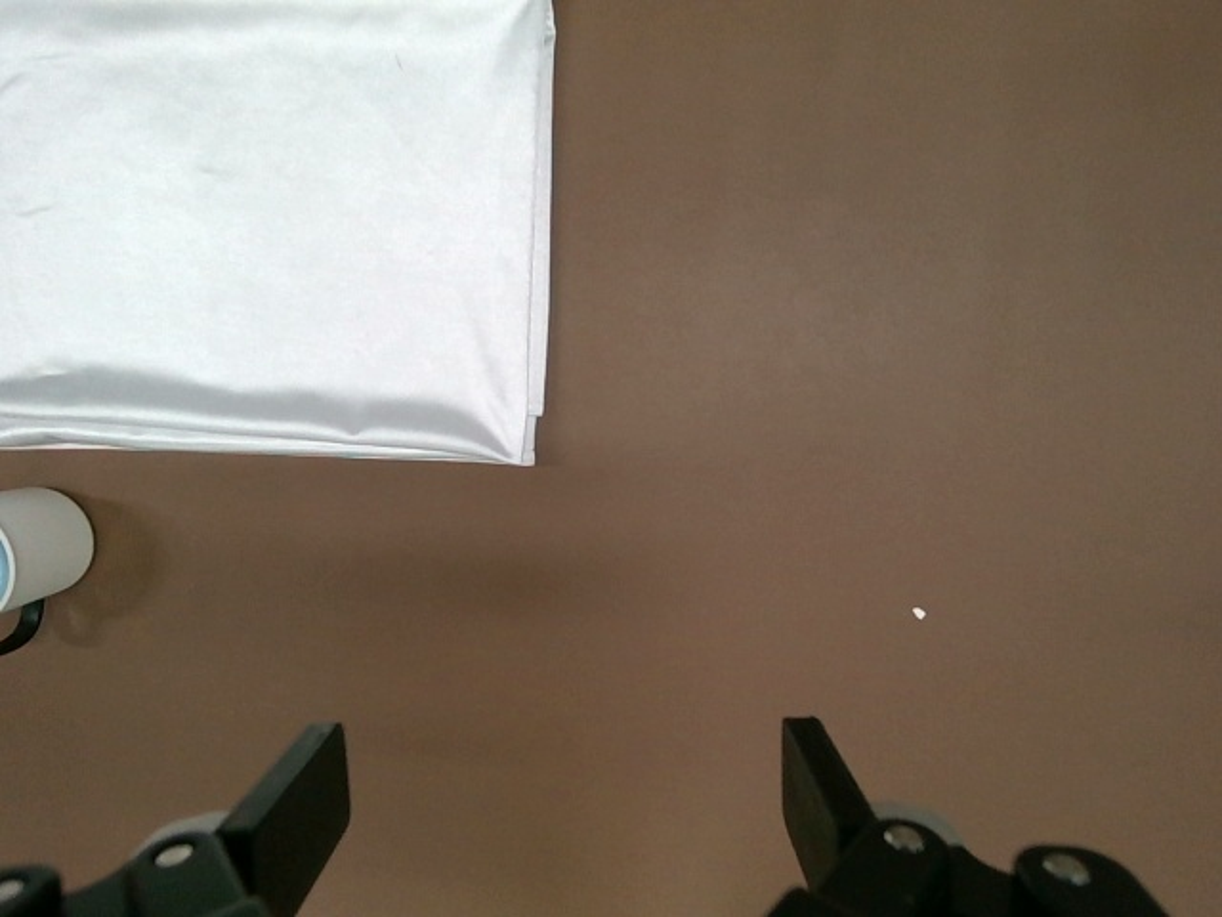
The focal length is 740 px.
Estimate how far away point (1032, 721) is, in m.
0.578
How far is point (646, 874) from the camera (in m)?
0.605
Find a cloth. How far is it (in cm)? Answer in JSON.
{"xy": [273, 205], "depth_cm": 55.8}
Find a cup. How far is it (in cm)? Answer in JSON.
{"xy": [44, 526], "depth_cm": 54.2}
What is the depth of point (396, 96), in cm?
54.6
